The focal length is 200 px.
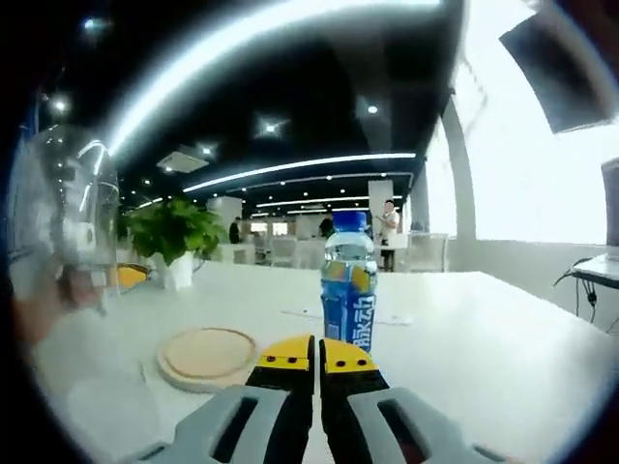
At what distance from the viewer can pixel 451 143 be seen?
6.891 feet

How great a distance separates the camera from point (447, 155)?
2382 millimetres

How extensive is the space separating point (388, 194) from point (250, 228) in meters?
3.719

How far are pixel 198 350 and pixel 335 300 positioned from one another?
214mm

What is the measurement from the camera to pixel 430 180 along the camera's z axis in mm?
3472

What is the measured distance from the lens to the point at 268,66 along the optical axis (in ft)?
5.491

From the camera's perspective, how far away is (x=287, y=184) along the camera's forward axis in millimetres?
5254

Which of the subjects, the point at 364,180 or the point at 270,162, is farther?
the point at 364,180

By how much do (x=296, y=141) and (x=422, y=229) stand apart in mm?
3189

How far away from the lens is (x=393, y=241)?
3.289 m

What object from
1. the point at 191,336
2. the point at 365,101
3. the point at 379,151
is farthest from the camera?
the point at 379,151

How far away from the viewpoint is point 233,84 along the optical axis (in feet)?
6.129

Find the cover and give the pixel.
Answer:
[68, 226]

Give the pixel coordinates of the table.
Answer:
(485,338)

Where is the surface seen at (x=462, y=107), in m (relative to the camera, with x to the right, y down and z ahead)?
(1.591, -1.442, 1.474)

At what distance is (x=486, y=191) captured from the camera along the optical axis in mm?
1351

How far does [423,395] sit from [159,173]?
549.7 cm

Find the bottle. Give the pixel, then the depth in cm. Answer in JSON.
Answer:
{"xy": [348, 280], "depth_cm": 22.0}

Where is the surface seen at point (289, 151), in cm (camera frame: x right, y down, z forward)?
(-55.5, -171.0, 372.6)

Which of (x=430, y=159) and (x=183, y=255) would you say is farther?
(x=430, y=159)
